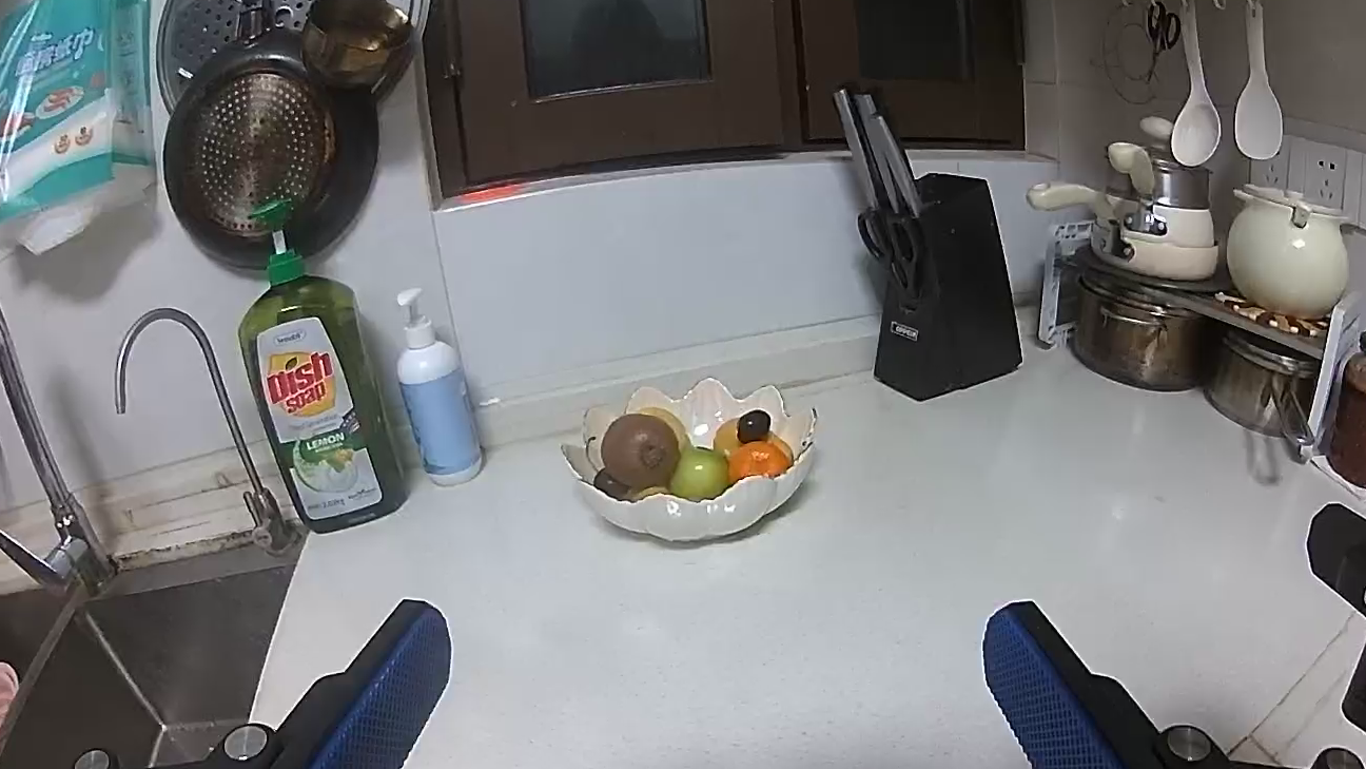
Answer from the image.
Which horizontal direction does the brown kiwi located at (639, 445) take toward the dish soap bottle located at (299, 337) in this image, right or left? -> left
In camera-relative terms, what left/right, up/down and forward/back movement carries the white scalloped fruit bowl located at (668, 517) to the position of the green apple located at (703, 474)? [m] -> right by 0.023, up by 0.026, forward by 0.046
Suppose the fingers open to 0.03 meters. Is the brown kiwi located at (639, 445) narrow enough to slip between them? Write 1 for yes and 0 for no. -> 0
